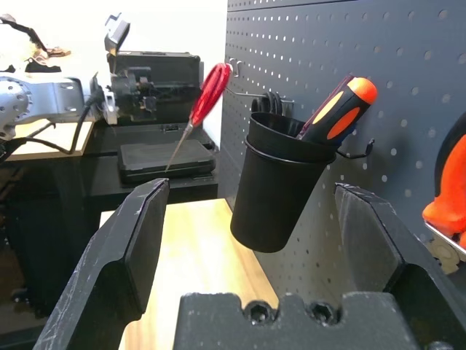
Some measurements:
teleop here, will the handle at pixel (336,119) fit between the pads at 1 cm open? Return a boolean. false
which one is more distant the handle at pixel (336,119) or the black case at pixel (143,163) Measured from the camera, the farther of the handle at pixel (336,119) and the black case at pixel (143,163) is the black case.
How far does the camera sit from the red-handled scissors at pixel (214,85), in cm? Relative to the camera, the red-handled scissors at pixel (214,85) sits at a depth of 34.0 cm.
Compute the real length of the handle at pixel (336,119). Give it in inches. The true length of the handle at pixel (336,119), not its pixel size, is 2.3 in.
